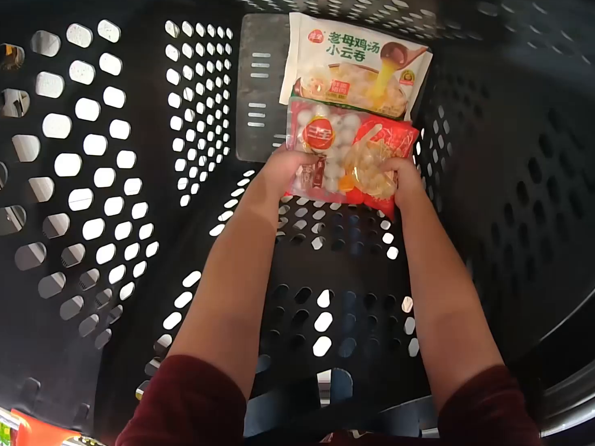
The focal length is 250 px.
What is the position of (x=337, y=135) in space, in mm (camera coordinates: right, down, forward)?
(66, -145, 395)

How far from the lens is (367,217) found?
1.395ft

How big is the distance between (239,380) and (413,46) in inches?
18.83

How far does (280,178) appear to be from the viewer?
33.4 centimetres

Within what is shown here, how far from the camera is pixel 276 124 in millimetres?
456

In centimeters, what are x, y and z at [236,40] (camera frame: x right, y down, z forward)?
(-10.3, -30.6, 32.9)

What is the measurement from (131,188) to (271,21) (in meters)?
0.347

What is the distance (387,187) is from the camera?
0.396 meters

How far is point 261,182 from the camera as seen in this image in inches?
12.43

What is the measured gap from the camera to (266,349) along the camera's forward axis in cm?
24.5

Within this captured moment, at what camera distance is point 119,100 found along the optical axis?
15.5 cm

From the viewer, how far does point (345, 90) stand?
1.125 ft

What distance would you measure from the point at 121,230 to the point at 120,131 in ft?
0.308

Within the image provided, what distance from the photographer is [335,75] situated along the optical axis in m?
0.329

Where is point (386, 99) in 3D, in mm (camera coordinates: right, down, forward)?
(142, -199, 350)

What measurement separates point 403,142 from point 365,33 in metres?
0.186

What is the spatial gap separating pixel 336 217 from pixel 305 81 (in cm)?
22.9

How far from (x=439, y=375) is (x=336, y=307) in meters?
0.151
